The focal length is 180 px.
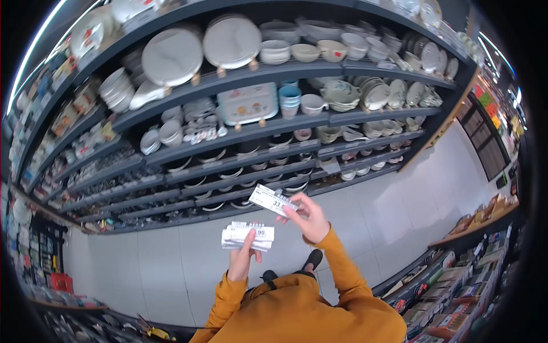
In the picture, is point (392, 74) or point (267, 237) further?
point (392, 74)

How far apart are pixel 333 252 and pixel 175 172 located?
2.778 ft

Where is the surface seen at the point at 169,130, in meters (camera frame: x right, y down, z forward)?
(-0.415, -0.197, 0.665)

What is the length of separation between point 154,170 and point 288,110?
768 millimetres

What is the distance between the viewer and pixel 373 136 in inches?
40.39

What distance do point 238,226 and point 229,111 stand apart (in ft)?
1.700

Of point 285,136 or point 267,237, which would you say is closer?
point 267,237

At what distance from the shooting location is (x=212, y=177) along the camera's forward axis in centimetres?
103.2

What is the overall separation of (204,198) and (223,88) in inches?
35.97

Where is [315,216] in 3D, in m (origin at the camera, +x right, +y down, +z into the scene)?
(0.101, 0.081, 0.326)

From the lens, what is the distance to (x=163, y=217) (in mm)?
1404

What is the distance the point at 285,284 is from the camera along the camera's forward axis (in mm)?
533

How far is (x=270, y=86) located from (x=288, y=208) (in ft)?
1.640

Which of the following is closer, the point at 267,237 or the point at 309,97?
the point at 267,237

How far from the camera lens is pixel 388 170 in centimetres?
153.6

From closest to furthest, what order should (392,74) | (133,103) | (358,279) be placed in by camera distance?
(358,279), (133,103), (392,74)

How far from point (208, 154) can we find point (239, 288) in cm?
69.8

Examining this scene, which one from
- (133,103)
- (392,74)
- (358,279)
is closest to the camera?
(358,279)

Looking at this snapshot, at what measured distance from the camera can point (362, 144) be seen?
1.038 meters

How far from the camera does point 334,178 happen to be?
1.519m

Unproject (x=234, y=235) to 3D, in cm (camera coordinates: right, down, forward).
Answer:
(-6.4, 13.1, 36.1)

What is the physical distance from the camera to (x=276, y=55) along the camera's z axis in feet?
1.557

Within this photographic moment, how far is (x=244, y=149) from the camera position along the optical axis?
0.912 m
